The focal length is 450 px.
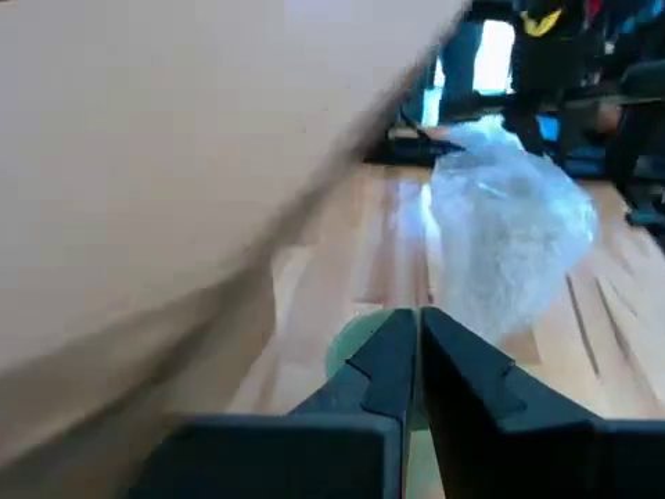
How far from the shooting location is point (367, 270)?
445 mm

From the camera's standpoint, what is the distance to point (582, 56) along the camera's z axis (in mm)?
316

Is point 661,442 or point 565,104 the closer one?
point 661,442

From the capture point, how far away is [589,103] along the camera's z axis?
33.9cm

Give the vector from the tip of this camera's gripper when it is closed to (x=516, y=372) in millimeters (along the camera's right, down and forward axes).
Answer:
(8, -1, -39)

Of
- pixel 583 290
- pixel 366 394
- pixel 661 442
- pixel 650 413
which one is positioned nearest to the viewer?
pixel 661 442

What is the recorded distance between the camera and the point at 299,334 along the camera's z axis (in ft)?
1.259

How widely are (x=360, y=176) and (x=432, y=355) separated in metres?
0.523

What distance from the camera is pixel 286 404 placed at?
0.332 meters

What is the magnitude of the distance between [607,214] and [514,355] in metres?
0.267

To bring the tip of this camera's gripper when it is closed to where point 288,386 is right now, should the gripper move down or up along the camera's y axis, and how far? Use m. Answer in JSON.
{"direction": "down", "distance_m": 0.083}

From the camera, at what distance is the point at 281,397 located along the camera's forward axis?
336 mm

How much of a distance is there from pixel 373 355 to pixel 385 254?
1.279 feet

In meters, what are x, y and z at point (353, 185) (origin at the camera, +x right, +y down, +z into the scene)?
(0.029, -0.082, 0.578)

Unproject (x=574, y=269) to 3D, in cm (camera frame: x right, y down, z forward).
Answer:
(24.4, 2.0, 43.0)

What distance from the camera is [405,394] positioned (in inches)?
2.55

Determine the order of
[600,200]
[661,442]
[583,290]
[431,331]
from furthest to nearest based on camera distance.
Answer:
[600,200]
[583,290]
[431,331]
[661,442]

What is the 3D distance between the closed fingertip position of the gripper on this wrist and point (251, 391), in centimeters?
26.3

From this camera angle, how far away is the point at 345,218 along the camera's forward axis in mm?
519

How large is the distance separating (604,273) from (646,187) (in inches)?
8.67

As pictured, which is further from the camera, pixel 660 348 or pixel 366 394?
pixel 660 348

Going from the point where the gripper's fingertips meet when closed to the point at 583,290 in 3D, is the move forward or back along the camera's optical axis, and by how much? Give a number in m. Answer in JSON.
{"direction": "forward", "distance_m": 0.298}

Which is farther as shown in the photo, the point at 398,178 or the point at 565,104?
the point at 398,178

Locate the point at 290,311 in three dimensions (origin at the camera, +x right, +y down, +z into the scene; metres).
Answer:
(-0.037, 0.055, 0.407)

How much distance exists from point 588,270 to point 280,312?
1.001 ft

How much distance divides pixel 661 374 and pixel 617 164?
1.174 ft

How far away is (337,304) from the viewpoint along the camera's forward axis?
1.347 ft
